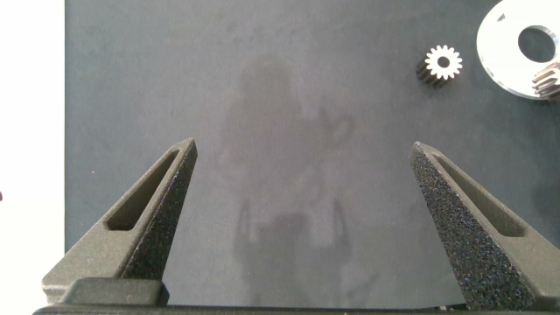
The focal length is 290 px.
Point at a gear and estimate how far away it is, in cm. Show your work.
Location: (438, 68)
Edge pixels: (427, 54), (452, 79)
Size in pixels = √((452 − 427)² + (79 − 54)²) = 35 px
Physical size ≈ 4.1 cm
Depth = focal length × physical size ÷ size in pixels = 290 × 4.1 ÷ 35 = 34.0 cm
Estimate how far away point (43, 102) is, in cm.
35.0
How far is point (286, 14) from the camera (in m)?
0.367
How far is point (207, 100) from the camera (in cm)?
34.9
